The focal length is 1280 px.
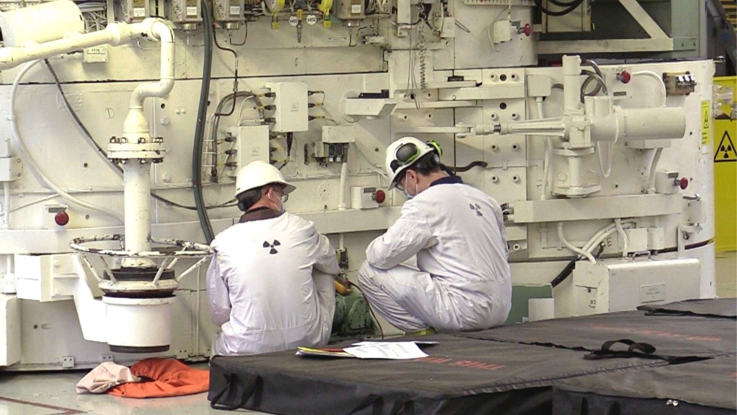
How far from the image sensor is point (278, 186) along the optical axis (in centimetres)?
663

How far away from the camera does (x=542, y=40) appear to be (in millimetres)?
9352

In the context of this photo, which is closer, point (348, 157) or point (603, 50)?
point (348, 157)

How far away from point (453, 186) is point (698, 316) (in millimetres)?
1402

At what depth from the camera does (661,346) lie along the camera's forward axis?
5.50 m

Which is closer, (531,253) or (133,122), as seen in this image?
(133,122)

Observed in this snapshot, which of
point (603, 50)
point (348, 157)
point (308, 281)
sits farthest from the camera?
point (603, 50)

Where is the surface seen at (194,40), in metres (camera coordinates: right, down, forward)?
(-0.98, -0.94, 7.23)

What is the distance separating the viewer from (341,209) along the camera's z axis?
25.0 feet

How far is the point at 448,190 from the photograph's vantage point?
6.53 meters

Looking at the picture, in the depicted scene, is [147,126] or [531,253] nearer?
[147,126]

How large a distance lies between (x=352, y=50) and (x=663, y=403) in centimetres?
391

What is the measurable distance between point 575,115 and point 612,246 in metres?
1.01

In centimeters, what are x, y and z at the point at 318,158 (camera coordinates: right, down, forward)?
(-29, -29, 757)

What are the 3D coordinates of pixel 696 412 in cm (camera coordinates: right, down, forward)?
(108, 67, 420)

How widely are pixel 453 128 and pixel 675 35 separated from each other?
251 cm

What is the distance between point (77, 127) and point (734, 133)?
25.5ft

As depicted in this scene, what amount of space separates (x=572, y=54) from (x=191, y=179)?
3.39 meters

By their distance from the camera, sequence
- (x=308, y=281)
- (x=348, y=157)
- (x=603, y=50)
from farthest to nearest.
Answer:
(x=603, y=50) → (x=348, y=157) → (x=308, y=281)

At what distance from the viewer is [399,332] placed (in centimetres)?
777

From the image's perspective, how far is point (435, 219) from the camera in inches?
253

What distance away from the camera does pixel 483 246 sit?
646cm

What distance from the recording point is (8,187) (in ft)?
22.8
